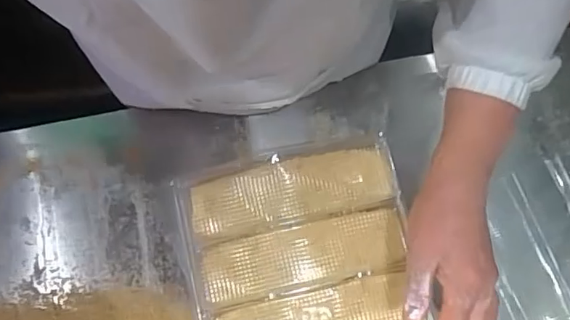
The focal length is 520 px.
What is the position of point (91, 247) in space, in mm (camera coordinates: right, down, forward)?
(-230, 104, 611)

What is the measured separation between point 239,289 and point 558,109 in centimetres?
47.3

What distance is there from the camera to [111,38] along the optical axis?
0.34 m

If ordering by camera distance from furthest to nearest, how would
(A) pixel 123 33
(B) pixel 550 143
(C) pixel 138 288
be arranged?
(B) pixel 550 143 > (C) pixel 138 288 > (A) pixel 123 33

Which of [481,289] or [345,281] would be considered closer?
[481,289]

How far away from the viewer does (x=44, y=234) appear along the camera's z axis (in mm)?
620

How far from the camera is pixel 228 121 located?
65.1 cm

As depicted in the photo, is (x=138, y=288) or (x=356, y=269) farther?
(x=138, y=288)

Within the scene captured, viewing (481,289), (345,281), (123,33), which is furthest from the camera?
(345,281)

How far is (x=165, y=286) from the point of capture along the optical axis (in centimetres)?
59.6

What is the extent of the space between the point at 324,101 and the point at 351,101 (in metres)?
0.03

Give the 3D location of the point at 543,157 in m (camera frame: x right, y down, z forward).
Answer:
(0.327, -0.002, 0.651)

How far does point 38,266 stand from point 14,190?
10.1 centimetres

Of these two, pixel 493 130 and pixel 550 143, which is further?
pixel 550 143

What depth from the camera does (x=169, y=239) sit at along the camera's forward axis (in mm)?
611

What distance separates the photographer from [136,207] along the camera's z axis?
2.038 ft

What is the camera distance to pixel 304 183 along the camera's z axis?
0.48m

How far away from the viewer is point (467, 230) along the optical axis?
1.229 feet

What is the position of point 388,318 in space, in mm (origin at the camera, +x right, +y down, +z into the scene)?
(92, 143, 454)

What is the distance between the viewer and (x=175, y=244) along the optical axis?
0.61 meters

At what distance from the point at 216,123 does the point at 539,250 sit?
425 mm

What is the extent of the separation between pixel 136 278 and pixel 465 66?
425 millimetres

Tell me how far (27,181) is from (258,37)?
0.45 m
